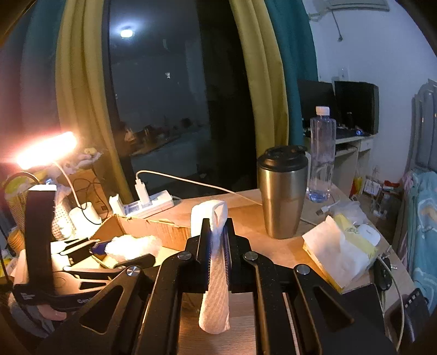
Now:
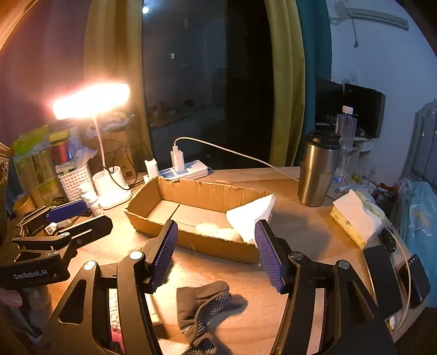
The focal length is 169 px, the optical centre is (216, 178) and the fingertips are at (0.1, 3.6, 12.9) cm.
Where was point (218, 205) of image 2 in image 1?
[167, 241]
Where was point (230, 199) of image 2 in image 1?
[176, 237]
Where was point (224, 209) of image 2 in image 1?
[174, 246]
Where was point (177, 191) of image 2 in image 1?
[132, 227]
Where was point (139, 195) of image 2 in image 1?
[98, 232]
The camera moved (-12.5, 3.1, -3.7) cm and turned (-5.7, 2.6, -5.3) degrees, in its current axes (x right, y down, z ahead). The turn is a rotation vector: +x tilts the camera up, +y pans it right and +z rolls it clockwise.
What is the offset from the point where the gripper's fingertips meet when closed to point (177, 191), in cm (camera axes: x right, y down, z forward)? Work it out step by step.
In image 1: (132, 227)
Lens distortion: too large to triangulate
Depth by eye ≈ 38.0 cm
Right of the camera ≈ -9.0 cm
Down from the camera ≈ 2.9 cm
From the fingertips = (right, down, depth) - fingertips = (-9.0, 2.9, 38.0) - (0.1, 3.6, 12.9) = (-9.1, -0.7, 25.1) cm
Between the fingers? no
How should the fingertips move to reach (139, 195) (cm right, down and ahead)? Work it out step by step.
In image 1: (98, 232)
Lens distortion: too large to triangulate
Depth by eye ≈ 33.2 cm
Right of the camera ≈ -16.4 cm
Down from the camera ≈ 3.7 cm
From the fingertips = (right, down, depth) - fingertips = (-16.4, 3.7, 33.2) - (0.1, 3.6, 12.9) = (-16.5, 0.1, 20.3) cm
Between the fingers? no
